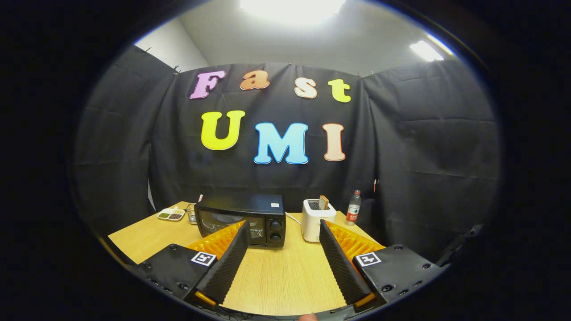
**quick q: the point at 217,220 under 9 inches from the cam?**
no

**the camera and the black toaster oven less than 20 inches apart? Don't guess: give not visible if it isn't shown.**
yes

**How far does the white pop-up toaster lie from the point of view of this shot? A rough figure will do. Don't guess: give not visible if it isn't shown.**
The white pop-up toaster sits about 19 inches away.

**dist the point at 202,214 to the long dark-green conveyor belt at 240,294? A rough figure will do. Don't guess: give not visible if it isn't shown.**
not visible

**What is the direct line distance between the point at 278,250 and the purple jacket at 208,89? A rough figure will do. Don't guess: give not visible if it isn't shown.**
not visible

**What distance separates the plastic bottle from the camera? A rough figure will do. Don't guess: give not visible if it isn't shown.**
I'd estimate 26 inches.

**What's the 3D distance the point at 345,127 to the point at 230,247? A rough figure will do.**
Just about 42 inches.

